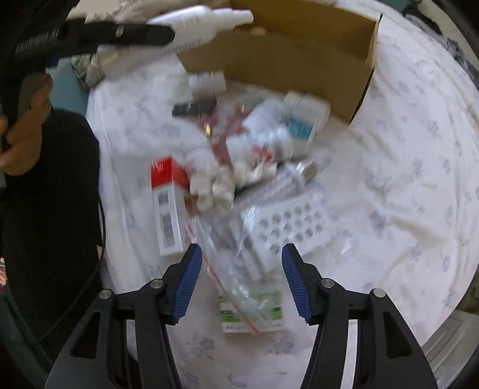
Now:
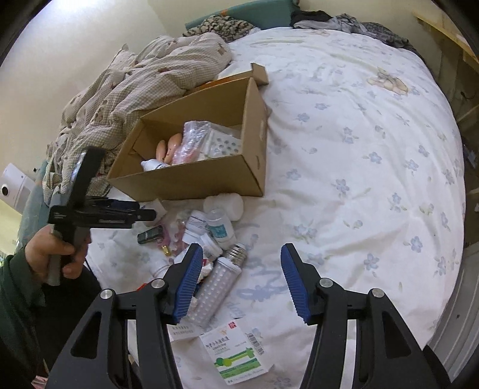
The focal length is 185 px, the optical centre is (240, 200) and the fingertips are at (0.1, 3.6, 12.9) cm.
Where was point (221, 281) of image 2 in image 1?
[280, 192]
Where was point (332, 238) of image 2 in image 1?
[399, 206]
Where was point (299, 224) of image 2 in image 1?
[375, 174]
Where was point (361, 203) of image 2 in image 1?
[427, 193]
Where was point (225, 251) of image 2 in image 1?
[294, 159]
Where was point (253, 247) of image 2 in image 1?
[322, 171]
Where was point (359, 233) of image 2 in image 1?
[419, 218]
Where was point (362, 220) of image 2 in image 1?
[424, 209]
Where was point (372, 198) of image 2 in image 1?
[435, 196]
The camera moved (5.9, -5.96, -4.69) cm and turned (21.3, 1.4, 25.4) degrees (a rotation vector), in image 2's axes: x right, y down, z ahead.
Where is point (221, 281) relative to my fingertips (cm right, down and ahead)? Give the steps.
In image 1: (280, 192)
Lens distortion: small
With the camera's turn undone = (280, 192) rotated by (-21.3, -1.4, -25.4) degrees = (285, 244)
Shift in x = 285 - 221 = 64 px
Pixels from centre = 285 - 240 = 45 px
Depth = (focal length * move right - pixels from centre * move ahead) / shift = (185 * 5.9 - 45 * (-4.69)) / 64 = (1091.5 - (-211.05)) / 64 = 1302.55 / 64 = 20.4 cm
Right of the camera: about -2.3 cm
Down from the camera: about 9.6 cm
Offset = (right, down, depth) - fingertips = (-2.3, 9.6, 20.4) - (0.1, 3.6, 12.9) = (-2.4, 6.0, 7.5) cm
If I closed now, would that point be between the fingertips? no
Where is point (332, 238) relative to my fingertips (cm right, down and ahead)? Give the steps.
In image 1: (399, 206)
Lens distortion: too large to triangulate
Depth: about 20.1 cm
Right of the camera: about 11.1 cm
Down from the camera: about 4.6 cm
Offset = (right, down, depth) - fingertips = (11.1, 4.6, 20.1) - (0.1, 3.6, 12.9) = (11.0, 1.0, 7.2) cm
If I closed now, would that point be between the fingertips? no
